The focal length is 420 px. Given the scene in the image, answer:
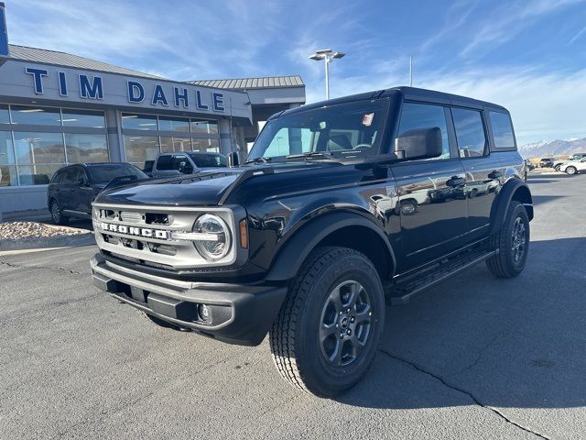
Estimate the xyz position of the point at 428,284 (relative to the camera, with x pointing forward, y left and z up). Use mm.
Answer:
(3408, -1085, -519)

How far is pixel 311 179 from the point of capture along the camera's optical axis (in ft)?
9.02

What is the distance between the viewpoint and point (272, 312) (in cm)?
234

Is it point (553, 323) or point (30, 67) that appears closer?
point (553, 323)

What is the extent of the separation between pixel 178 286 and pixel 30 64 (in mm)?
15763

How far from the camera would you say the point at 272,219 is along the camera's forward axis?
2.43 meters

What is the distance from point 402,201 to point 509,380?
144 centimetres

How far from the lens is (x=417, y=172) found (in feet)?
11.5

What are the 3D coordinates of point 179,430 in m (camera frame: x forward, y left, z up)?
(2.44, 0.65, -1.21)

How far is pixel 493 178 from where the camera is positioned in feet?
15.3

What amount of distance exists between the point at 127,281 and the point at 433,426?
81.3 inches

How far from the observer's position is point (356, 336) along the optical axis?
287cm

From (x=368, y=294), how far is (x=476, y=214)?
6.85 ft

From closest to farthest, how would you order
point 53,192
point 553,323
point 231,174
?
point 231,174 < point 553,323 < point 53,192

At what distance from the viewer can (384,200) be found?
315 centimetres

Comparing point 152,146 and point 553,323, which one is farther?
point 152,146

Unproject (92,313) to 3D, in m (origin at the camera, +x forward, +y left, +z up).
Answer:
(4.44, 2.10, -0.97)

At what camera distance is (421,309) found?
4238 millimetres

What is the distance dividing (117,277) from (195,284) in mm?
788

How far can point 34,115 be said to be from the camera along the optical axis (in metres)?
16.1

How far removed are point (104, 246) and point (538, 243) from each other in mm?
6859

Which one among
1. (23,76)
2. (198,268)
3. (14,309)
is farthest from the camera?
(23,76)

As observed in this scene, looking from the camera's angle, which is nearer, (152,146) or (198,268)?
(198,268)
